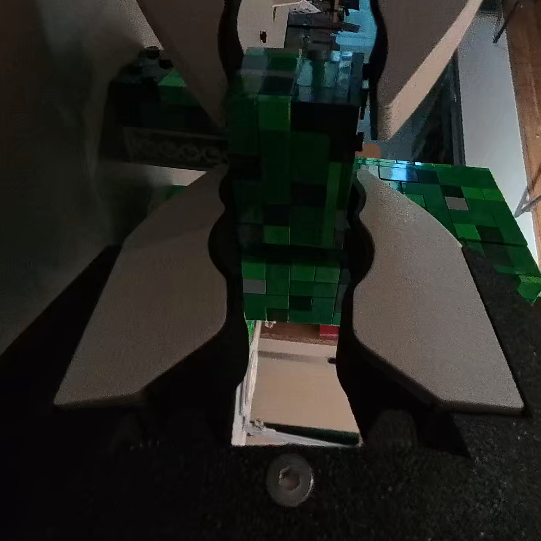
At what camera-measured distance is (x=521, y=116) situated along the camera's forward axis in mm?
4217

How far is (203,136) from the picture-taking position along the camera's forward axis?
0.135 metres

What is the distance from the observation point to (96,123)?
124 millimetres

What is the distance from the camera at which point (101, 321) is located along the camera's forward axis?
7.8cm

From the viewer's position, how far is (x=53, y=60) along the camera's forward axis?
100 millimetres

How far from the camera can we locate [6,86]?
8.7cm

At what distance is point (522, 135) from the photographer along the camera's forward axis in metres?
4.168

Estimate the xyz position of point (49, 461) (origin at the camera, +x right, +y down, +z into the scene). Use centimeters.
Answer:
(-3.0, 2.5, 6.2)

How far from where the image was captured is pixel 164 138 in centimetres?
13.9

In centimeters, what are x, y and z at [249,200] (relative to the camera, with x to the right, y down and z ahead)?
(-0.6, -2.2, 11.5)

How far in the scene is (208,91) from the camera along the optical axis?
0.102 m

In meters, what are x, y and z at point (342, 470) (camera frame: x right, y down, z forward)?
(0.009, 0.024, 0.055)
